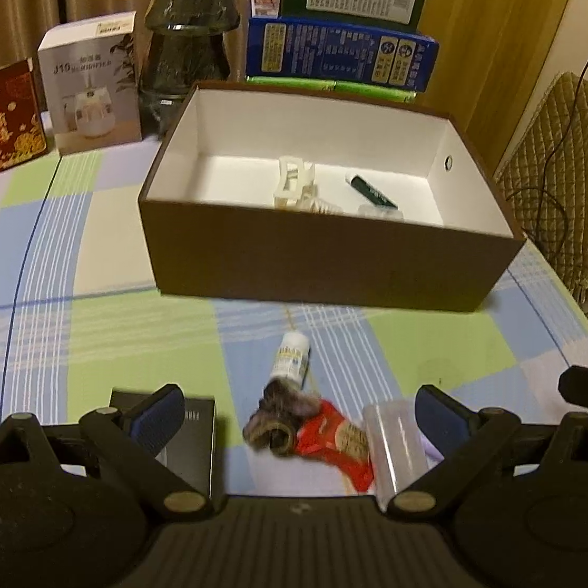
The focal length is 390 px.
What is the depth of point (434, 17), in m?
0.64
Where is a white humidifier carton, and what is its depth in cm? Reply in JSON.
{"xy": [89, 84], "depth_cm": 42.3}
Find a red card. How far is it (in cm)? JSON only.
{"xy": [7, 117], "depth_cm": 39.6}
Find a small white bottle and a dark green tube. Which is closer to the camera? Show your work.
Small white bottle: pixel (291, 356), depth ≈ 32.5 cm
Dark green tube: pixel (372, 192), depth ≈ 49.9 cm
Comparison: 32.5 < 49.9
Closer: small white bottle
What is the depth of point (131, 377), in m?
0.32
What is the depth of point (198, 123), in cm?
47.8
